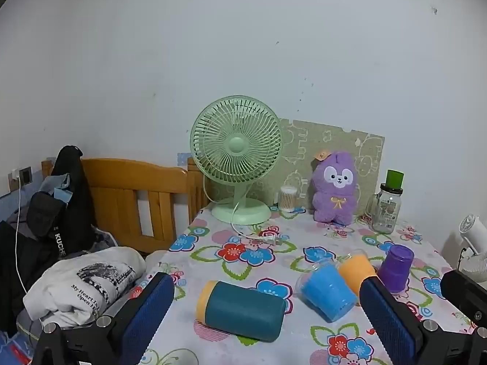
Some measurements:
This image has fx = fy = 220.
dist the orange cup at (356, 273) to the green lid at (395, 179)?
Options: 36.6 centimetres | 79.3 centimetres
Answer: 36.6 centimetres
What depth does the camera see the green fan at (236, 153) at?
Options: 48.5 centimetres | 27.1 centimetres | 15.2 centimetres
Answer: 48.5 centimetres
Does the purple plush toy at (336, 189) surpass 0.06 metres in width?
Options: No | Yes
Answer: Yes
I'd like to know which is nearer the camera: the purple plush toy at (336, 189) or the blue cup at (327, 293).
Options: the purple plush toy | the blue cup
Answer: the blue cup
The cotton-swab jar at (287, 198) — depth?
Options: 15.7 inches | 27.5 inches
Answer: 27.5 inches
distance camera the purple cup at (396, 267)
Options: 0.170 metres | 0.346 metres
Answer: 0.346 metres
